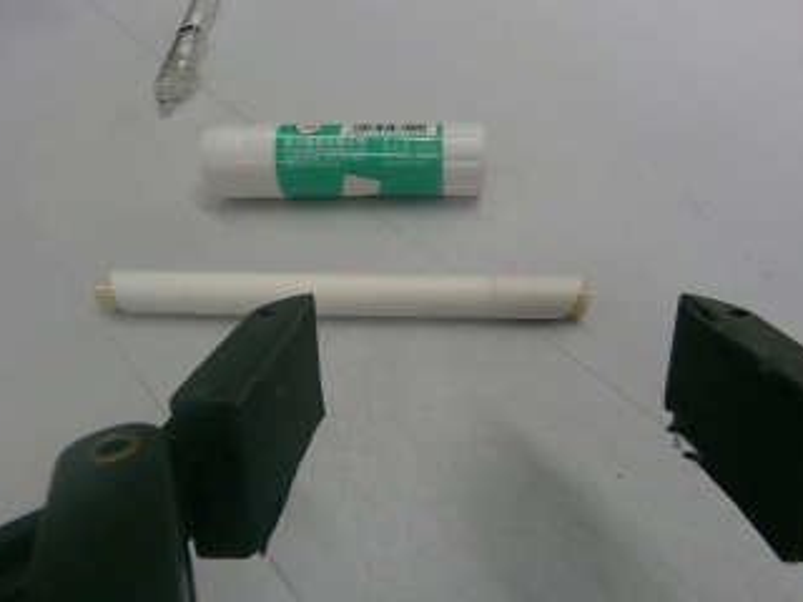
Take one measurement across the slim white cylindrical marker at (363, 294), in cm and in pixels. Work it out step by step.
True size: about 14.9 cm
Edge pixels: (96, 291), (588, 298)
Size in pixels = sqrt((588 - 96)^2 + (298 - 291)^2) = 492 px
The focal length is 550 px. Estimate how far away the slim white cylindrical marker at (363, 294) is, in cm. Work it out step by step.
Depth = focal length * true size / size in pixels = 550 * 14.9 / 492 = 16.7 cm
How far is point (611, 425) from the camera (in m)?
0.148
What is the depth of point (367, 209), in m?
0.199
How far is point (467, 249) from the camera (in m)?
0.187
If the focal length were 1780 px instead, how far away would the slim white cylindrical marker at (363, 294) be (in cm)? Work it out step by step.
Depth = focal length * true size / size in pixels = 1780 * 14.9 / 492 = 53.9 cm
